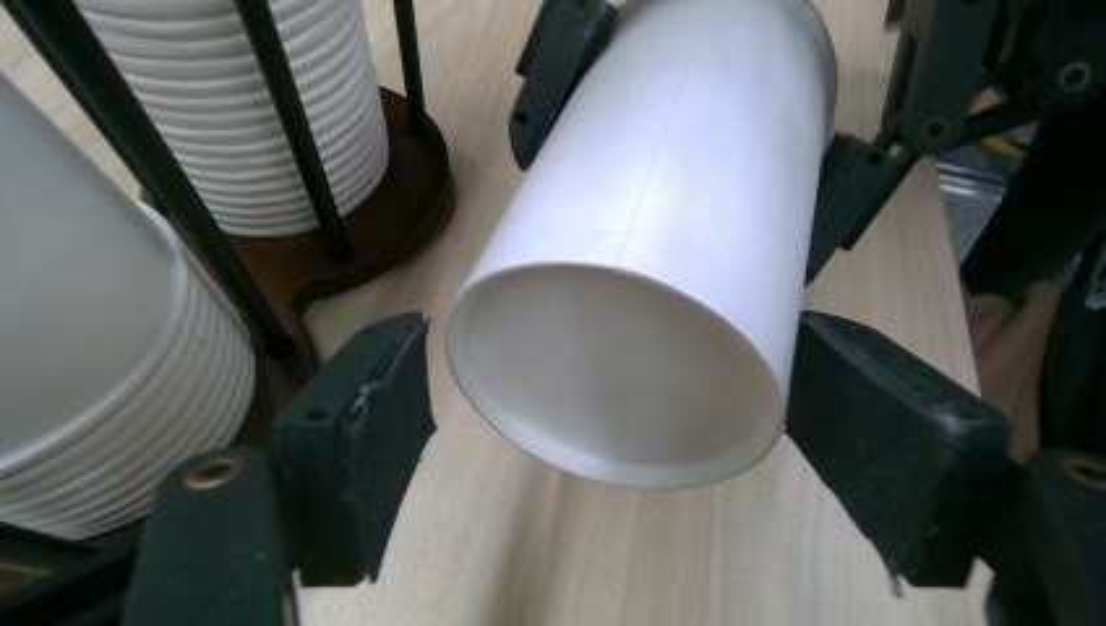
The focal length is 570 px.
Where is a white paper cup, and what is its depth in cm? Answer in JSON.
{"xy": [624, 316], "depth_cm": 7.7}
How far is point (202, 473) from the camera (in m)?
0.061
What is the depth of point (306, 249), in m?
0.189
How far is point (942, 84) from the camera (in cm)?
10.5
